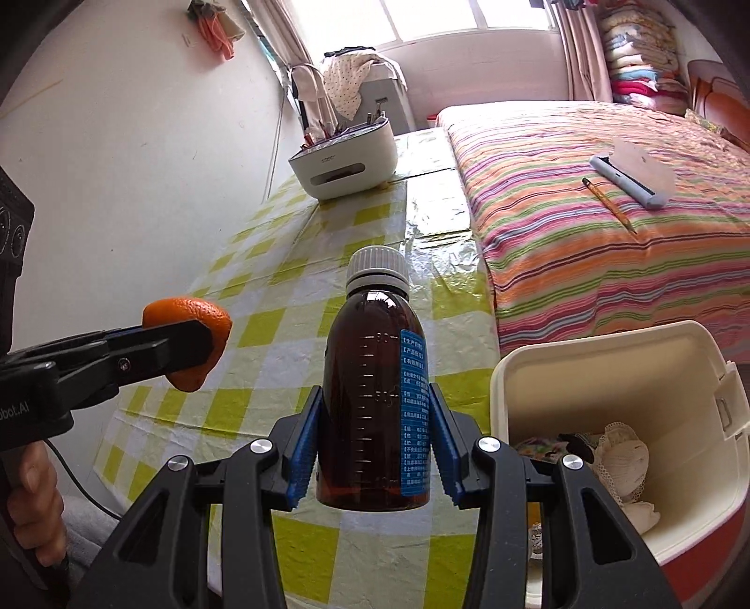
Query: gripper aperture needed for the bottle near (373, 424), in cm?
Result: 3.9 centimeters
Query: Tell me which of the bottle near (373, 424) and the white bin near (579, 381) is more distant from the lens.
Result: the white bin
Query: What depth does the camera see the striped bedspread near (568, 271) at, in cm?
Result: 24.7 centimeters
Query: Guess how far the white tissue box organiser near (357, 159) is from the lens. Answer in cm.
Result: 45.4 centimeters
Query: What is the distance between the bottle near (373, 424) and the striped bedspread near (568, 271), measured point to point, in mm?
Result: 268 millimeters
